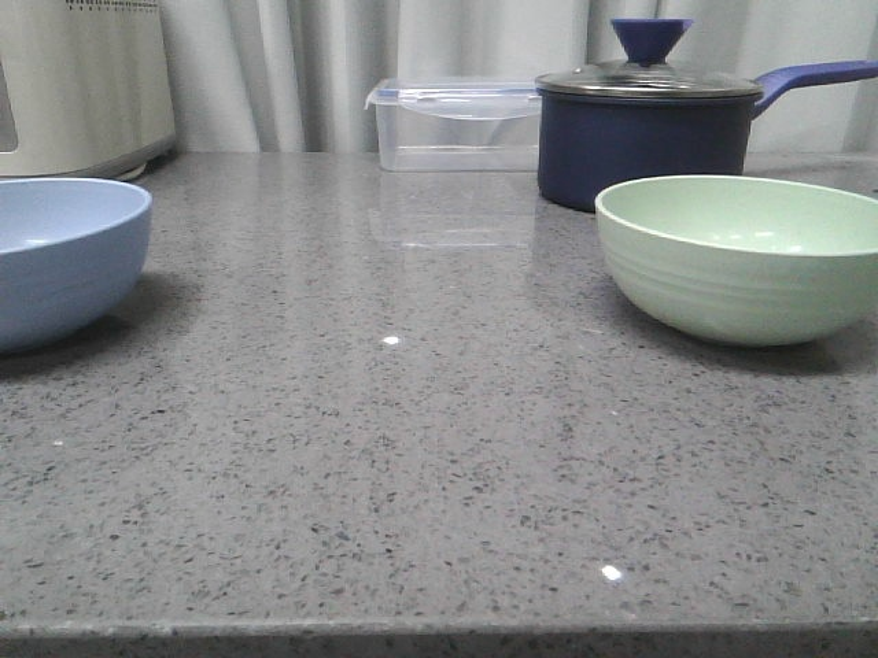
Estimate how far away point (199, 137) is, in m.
0.745
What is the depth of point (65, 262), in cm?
26.7
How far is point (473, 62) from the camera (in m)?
0.797
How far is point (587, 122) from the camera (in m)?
0.489
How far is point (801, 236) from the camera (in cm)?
35.0
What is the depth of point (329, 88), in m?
0.765
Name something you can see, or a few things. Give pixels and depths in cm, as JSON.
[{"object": "cream white toaster", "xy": [89, 82], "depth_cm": 52.2}, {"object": "blue saucepan with handle", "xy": [627, 118], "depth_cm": 47.3}, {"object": "white curtain", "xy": [253, 76], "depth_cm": 78.9}, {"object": "clear plastic food container", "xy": [469, 125], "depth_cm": 81.6}]
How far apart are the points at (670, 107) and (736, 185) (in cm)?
12.1
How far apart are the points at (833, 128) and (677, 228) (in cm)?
51.5
